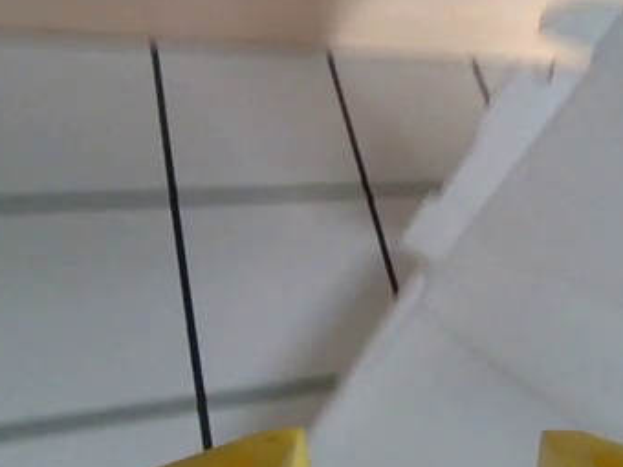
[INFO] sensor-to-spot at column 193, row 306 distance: 13.0 in
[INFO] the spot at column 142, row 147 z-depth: 14.4 in
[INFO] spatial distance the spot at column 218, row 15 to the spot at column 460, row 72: 6.2 in
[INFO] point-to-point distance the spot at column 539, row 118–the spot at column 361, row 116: 6.4 in
